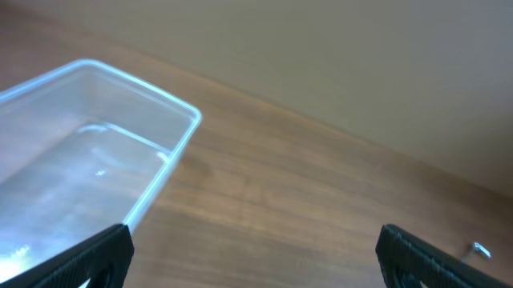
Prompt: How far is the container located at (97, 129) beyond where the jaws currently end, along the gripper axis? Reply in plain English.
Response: About 30.4 cm.

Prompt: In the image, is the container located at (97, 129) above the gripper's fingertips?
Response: Yes.

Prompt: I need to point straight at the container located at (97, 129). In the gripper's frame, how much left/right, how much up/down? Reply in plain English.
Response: It's 25.1 cm left and 8.4 cm down in the gripper's frame.

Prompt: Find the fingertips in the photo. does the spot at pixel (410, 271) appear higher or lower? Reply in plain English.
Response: The spot at pixel (410, 271) is lower in the photo.

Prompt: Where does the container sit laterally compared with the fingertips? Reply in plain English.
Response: Should be 25.1 cm left.

